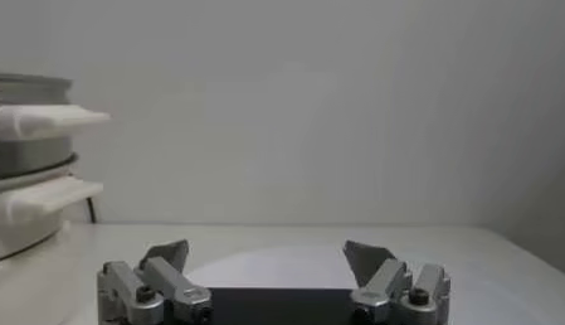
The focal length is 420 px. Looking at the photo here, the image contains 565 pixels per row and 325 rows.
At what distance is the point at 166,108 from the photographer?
2.137 ft

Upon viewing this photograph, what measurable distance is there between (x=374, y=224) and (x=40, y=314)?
0.505 m

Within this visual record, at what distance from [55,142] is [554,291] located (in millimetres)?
523

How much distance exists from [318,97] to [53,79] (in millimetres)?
408

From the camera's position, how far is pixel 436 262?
54.9cm

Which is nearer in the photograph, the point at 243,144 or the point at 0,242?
the point at 0,242

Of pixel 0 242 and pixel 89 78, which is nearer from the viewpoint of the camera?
pixel 0 242

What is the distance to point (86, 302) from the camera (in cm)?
40.5

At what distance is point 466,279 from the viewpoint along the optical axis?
444mm

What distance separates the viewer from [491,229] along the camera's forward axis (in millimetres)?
694

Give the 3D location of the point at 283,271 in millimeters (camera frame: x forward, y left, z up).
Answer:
(453, 0, -117)

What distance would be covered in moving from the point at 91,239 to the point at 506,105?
657 millimetres

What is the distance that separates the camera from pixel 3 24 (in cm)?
63.1

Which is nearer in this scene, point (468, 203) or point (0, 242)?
point (0, 242)

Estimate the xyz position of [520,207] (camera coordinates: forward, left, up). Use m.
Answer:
(0.687, -0.373, -0.070)

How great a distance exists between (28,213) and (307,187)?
0.456m

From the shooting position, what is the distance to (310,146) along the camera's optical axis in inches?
26.17

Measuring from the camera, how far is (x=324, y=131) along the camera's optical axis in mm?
660

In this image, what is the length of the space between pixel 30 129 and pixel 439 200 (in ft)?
1.954

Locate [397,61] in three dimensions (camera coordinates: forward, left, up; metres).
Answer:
(0.640, -0.171, 0.153)

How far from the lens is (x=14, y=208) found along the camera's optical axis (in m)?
0.272
